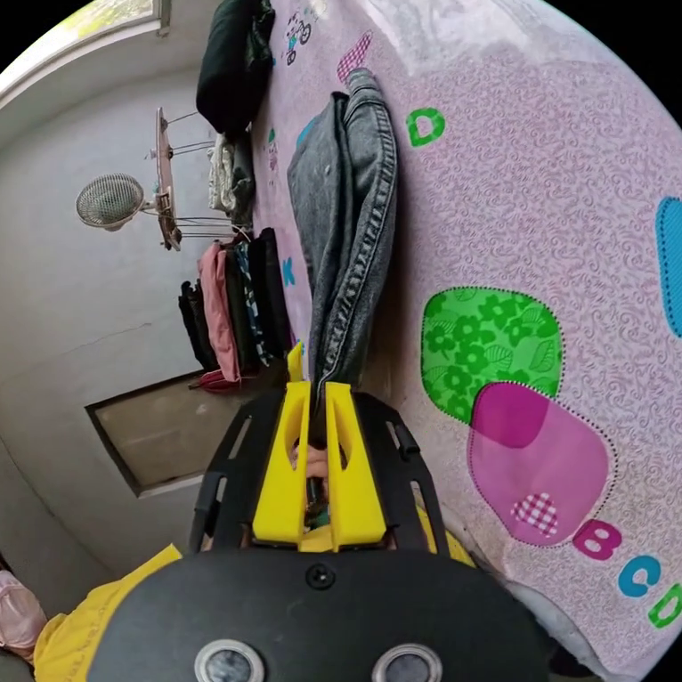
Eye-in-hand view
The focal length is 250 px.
Input: What depth does the camera see the spot at pixel [109, 381] at?
Output: ~1.329 m
Input: From where this photo was taken, how far away is the spot at pixel [523, 362]?
Output: ~0.165 m
Input: Determine whether the spot at pixel [242, 318] is located at a distance greater than 0.3 m from the camera.
Output: Yes
Input: So is the spot at pixel [423, 243] further from the camera than 0.4 m, would you say?
Output: No
Input: In this photo, does the spot at pixel [470, 376] lie less than 0.5 m from the point the shot was taken from?
Output: Yes
Input: What is the distance between the camera and the spot at pixel [123, 231]?
Output: ~1.205 m
Input: Judge whether the spot at pixel [451, 385] lies more than 0.2 m away from the camera.
Output: Yes
